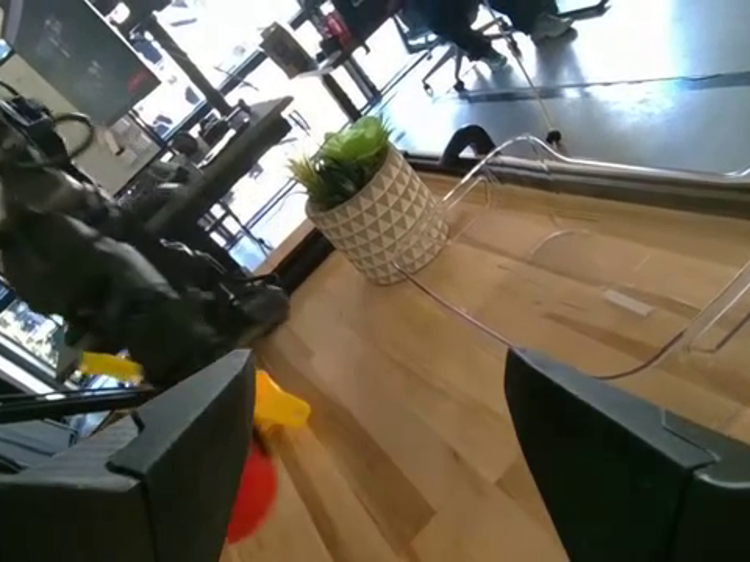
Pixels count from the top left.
the basket at x=632, y=270 sideways correction: Right: 229 mm
forward distance from the gripper tips along the gripper's pointing direction to the basket at x=632, y=270: 291 mm
